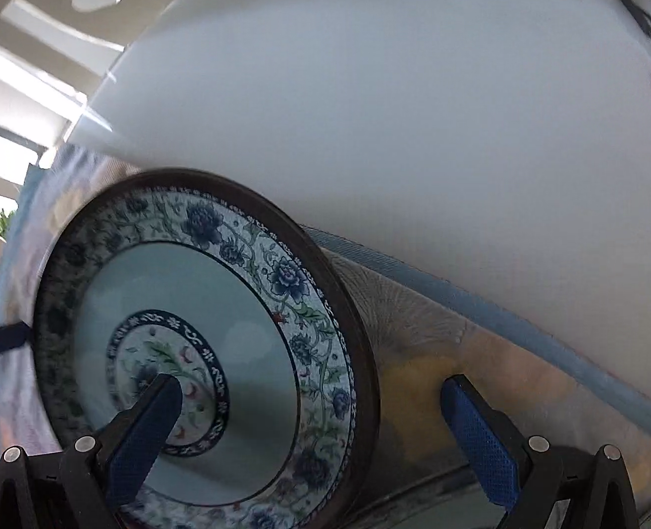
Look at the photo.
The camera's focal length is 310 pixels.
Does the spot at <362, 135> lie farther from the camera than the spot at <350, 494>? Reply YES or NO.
YES
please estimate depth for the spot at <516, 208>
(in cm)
9.8 cm
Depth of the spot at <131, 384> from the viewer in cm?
10.9 cm
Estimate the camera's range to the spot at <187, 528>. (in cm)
8.8 cm
